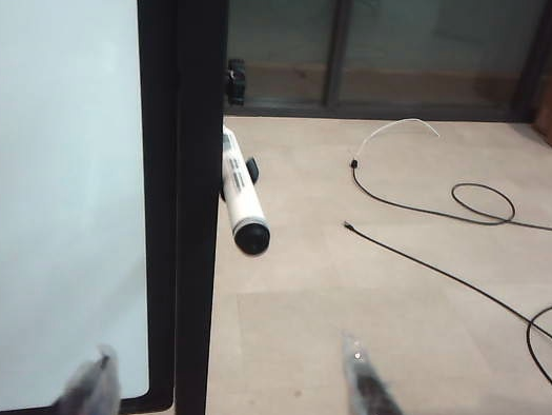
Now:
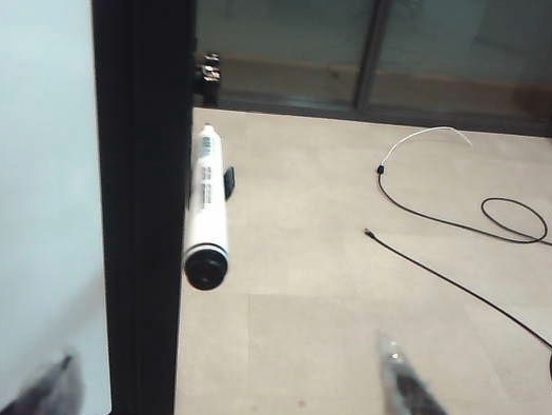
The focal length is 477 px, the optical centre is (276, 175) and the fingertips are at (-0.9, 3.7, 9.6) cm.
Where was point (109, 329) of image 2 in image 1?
[148, 313]
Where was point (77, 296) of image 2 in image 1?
[120, 285]
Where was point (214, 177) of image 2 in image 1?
[240, 166]
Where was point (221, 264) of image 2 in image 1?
[265, 235]
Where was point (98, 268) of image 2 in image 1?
[139, 257]
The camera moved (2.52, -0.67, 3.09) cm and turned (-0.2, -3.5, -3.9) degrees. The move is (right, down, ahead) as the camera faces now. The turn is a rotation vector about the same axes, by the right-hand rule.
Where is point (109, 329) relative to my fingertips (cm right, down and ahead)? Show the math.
In image 1: (148, 313)
Lens distortion: small
Without the rotation = (148, 313) rotated by (0.2, 3.5, 3.9) degrees = (170, 301)
Disparity in x = 170 - 109 = 61 px
Pixels from centre = 170 - 276 = -106 px
Depth = (focal length * move right - pixels from centre * move ahead) / disparity = (477 * 2.52 - (-106) * 3.09) / 61 = (1202.04 - (-327.54)) / 61 = 1529.58 / 61 = 25.1 cm
Right of the camera = (x - centre x) * depth / focal length = (109 - 276) * 25.1 / 477 = -8.8 cm
Down from the camera = (y - centre y) * depth / focal length = (329 - 175) * 25.1 / 477 = 8.1 cm
From the fingertips = (right, down, depth) - fingertips = (-8.8, 8.1, 25.1) - (-0.9, 3.7, 9.6) = (-7.9, 4.4, 15.5) cm
Between the fingers? no
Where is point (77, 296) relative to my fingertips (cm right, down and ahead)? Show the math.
In image 1: (120, 285)
Lens distortion: small
Without the rotation = (120, 285) rotated by (0.2, 3.5, 3.9) degrees = (145, 272)
Disparity in x = 145 - 77 = 68 px
Pixels from centre = 145 - 276 = -131 px
Depth = (focal length * move right - pixels from centre * move ahead) / disparity = (477 * 2.52 - (-131) * 3.09) / 68 = (1202.04 - (-404.79)) / 68 = 1606.83 / 68 = 23.6 cm
Right of the camera = (x - centre x) * depth / focal length = (77 - 276) * 23.6 / 477 = -9.8 cm
Down from the camera = (y - centre y) * depth / focal length = (296 - 175) * 23.6 / 477 = 6.0 cm
From the fingertips = (right, down, depth) - fingertips = (-9.8, 6.0, 23.6) - (-0.9, 3.7, 9.6) = (-8.9, 2.3, 14.0) cm
Between the fingers? no
